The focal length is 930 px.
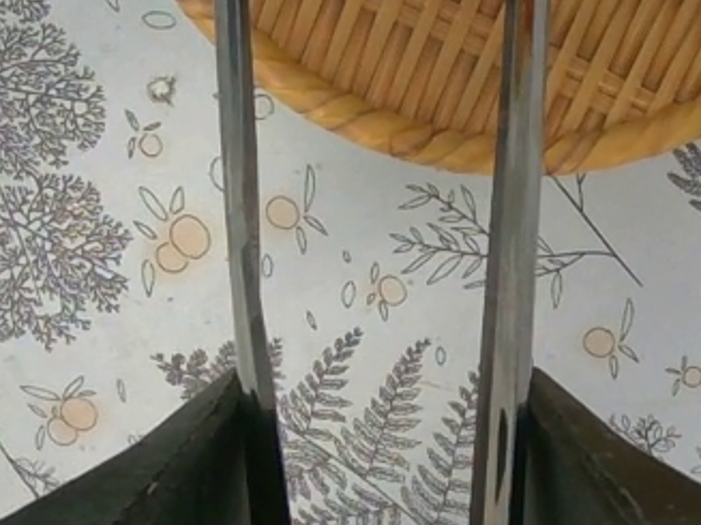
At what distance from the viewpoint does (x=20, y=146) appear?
0.747ft

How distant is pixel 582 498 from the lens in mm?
93

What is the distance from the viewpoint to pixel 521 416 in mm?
132

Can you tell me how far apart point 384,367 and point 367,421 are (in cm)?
1.7

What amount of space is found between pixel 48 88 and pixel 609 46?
0.13 m

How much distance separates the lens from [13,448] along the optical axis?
256 millimetres

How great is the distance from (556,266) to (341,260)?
0.05 m

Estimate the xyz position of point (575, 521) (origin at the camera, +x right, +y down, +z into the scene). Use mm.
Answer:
(24, 27, 96)

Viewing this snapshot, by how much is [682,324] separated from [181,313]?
13.0cm

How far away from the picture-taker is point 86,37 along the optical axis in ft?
0.72

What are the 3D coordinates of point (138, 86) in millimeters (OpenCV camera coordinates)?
(-50, -41, 222)

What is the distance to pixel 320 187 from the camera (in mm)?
228

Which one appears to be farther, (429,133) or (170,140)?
(170,140)

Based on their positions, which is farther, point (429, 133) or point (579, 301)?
point (579, 301)

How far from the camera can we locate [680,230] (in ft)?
0.75

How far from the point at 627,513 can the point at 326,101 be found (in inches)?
5.12

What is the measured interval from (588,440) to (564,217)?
0.420 ft

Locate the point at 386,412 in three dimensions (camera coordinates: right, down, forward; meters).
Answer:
(0.010, 0.040, 0.249)

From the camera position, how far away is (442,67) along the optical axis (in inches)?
7.95

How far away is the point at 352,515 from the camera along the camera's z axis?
0.26 meters
